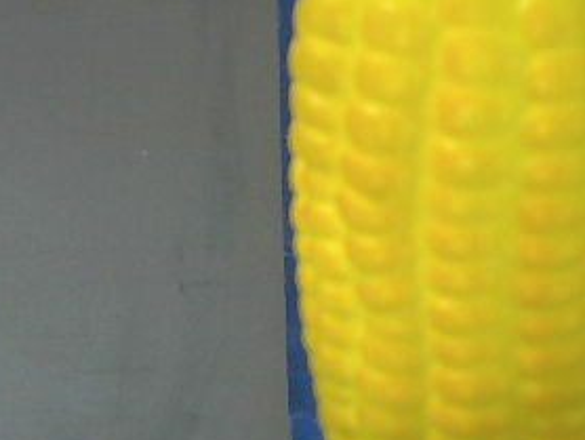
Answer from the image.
Find the depth of the surface at (325, 306). Reply in plain English.
Answer:
That's 10.5 cm.
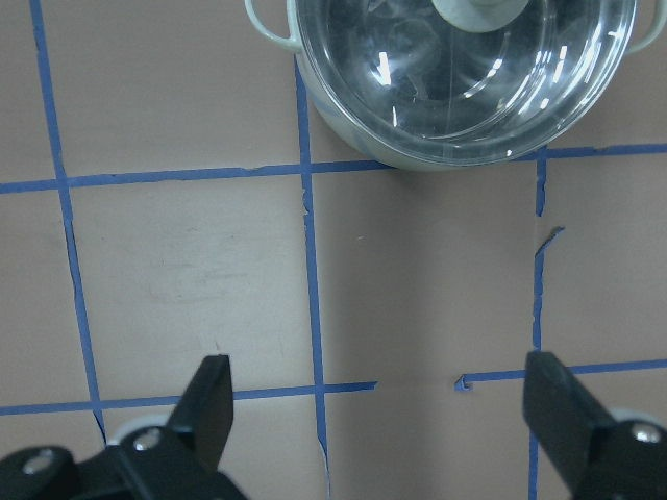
Find the depth of the surface at (36, 169). Reply in plain English.
Answer:
That's 47.5 cm.
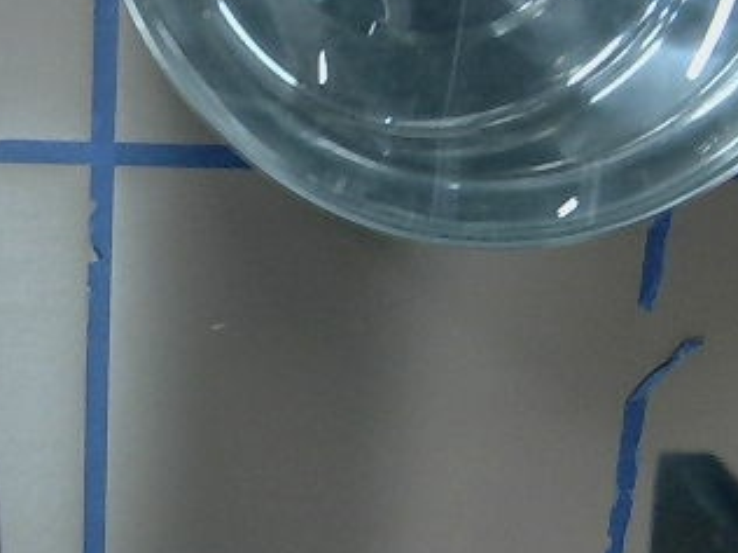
Find the depth of the surface at (692, 288). Reply in plain English.
Answer:
That's 50.2 cm.
